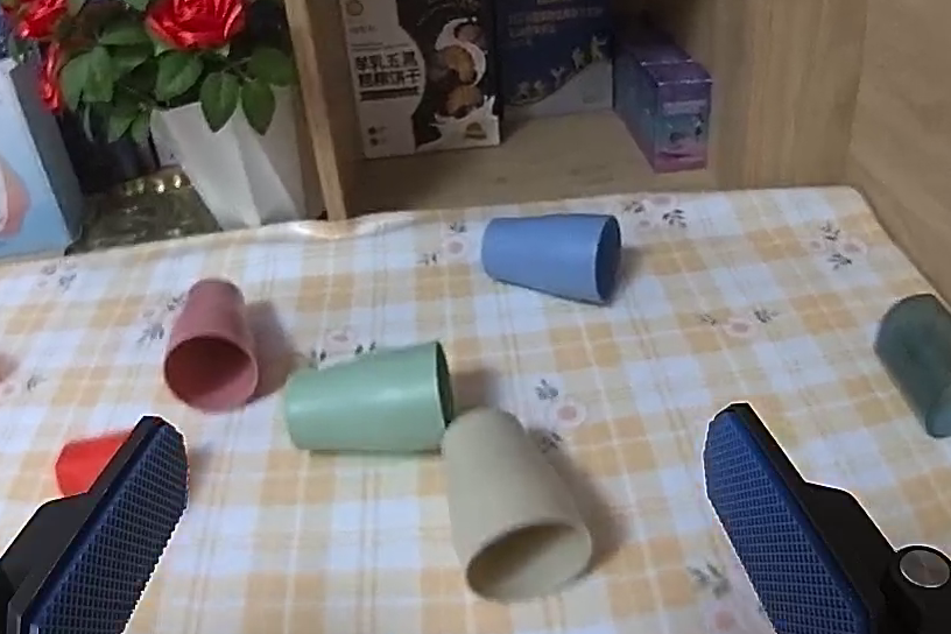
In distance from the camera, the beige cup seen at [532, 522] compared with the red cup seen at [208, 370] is closer.
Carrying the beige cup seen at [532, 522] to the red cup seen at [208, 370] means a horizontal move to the left in the frame.
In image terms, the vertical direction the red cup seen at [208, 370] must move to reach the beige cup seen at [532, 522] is down.
